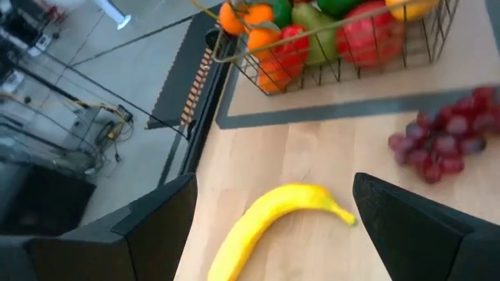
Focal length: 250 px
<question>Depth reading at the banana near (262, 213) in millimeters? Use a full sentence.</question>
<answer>The banana near (262, 213) has a depth from the camera of 298 millimetres.</answer>
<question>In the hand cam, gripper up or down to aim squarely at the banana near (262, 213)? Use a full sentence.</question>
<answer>From the wrist cam's viewpoint, getting the tool on the banana near (262, 213) means going down.</answer>
